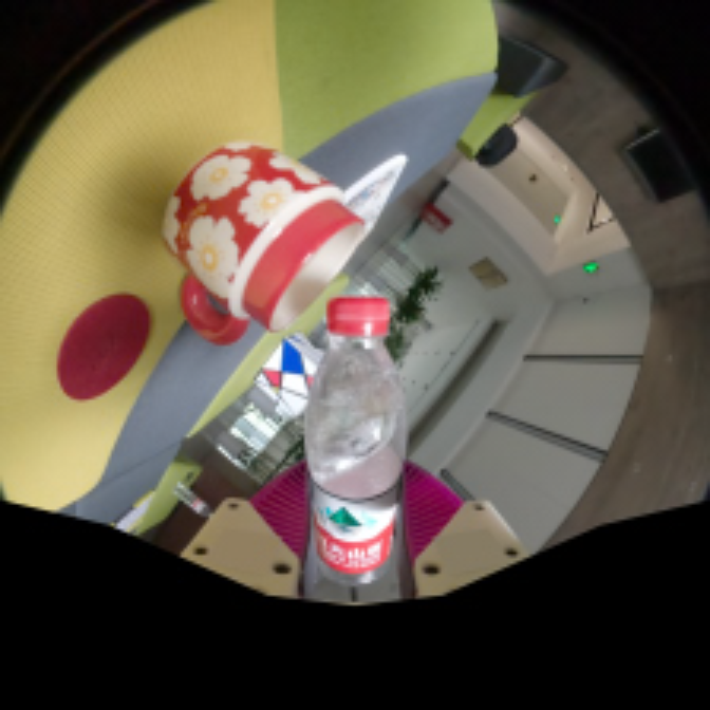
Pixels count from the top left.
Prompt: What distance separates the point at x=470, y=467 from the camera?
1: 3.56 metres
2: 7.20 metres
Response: 1: 3.56 metres

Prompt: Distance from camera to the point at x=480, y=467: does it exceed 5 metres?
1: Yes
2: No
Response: 2: No

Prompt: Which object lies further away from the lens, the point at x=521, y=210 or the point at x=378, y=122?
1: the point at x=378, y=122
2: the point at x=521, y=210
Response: 2: the point at x=521, y=210

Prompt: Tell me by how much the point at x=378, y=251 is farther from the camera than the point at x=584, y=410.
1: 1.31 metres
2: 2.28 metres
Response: 2: 2.28 metres

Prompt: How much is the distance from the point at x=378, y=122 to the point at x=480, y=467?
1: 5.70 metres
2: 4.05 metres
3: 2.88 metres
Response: 2: 4.05 metres

